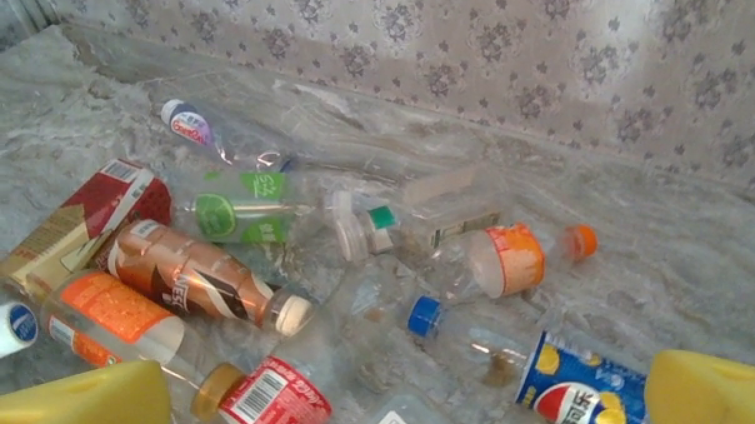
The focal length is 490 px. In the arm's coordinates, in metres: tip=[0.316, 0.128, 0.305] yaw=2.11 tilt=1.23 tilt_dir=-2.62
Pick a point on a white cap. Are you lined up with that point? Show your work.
White cap: at (18, 319)
Going straight down, the gripper lands: below the image
Gap right in the image ~ -0.238 m
Gap up in the image ~ 0.123 m
Image right, in the arm's axes = (cos(yaw), sin(yaw)) = (cos(2.11), sin(2.11)) = (-0.513, 0.858)
Image up, in the arm's axes = (-sin(yaw), cos(yaw)) = (-0.858, -0.513)
Move = gap right * image right + gap up * image up = -0.238 * (-0.513, 0.858) + 0.123 * (-0.858, -0.513) = (0.017, -0.267) m
Target = tip + move = (0.316, 0.128) + (0.017, -0.267) = (0.333, -0.139) m
Distance to move = sqrt(0.017**2 + (-0.267)**2) = 0.268 m
Lined up (within 0.02 m)? 0.268 >= 0.02, so no
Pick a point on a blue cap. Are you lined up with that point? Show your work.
Blue cap: at (426, 312)
Going straight down, the gripper lands: below the image
Gap right in the image ~ 0.024 m
Gap up in the image ~ 0.163 m
Image right, in the arm's axes = (cos(yaw), sin(yaw)) = (cos(2.11), sin(2.11)) = (-0.513, 0.858)
Image up, in the arm's axes = (-sin(yaw), cos(yaw)) = (-0.858, -0.513)
Move = gap right * image right + gap up * image up = 0.024 * (-0.513, 0.858) + 0.163 * (-0.858, -0.513) = (-0.152, -0.063) m
Target = tip + move = (0.316, 0.128) + (-0.152, -0.063) = (0.164, 0.065) m
Distance to move = sqrt((-0.152)**2 + (-0.063)**2) = 0.165 m
Lined up (within 0.02 m)? 0.165 >= 0.02, so no
